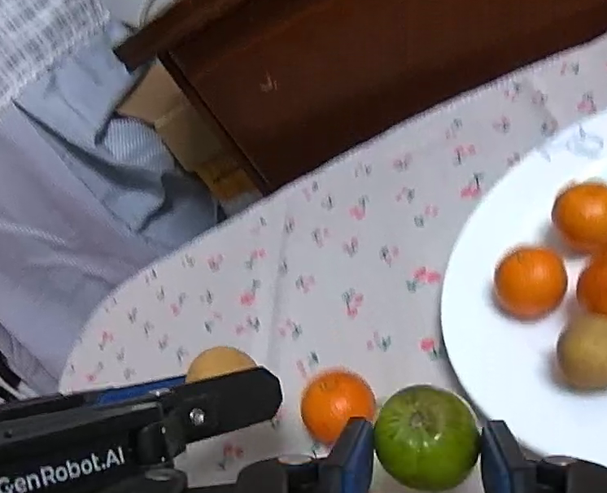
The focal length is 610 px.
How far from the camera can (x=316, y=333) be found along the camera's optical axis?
0.317 m

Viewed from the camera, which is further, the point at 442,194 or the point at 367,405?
the point at 442,194

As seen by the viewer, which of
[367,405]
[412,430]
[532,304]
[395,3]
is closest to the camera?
[412,430]

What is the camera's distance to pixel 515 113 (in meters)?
0.355

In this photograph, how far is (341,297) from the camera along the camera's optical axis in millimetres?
327

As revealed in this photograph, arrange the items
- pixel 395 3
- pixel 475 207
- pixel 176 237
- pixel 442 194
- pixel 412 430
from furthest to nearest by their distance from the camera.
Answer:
pixel 176 237 → pixel 395 3 → pixel 442 194 → pixel 475 207 → pixel 412 430

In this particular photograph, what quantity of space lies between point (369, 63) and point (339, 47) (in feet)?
0.081

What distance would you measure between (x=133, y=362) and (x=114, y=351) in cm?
4.0

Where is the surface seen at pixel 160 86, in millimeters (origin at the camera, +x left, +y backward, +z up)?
(188, -749, 204)

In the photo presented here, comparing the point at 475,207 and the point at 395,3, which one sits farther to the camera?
the point at 395,3

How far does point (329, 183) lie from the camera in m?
0.419

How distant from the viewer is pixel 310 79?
0.456 m

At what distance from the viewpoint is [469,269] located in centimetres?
26.5

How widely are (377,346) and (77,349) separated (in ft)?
1.025

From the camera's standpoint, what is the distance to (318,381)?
0.833ft

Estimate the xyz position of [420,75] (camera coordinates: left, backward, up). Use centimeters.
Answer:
(-8.3, -43.3, 12.8)

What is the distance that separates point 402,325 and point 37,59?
1.844ft

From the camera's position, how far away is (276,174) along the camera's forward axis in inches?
20.69

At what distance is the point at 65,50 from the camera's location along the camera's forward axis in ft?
2.176

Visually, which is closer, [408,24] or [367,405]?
[367,405]

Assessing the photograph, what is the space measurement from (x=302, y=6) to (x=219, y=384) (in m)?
0.327

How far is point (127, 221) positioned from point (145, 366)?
32.3 cm

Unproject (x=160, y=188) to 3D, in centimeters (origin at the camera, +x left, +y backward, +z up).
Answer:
(17.1, -70.9, 7.0)
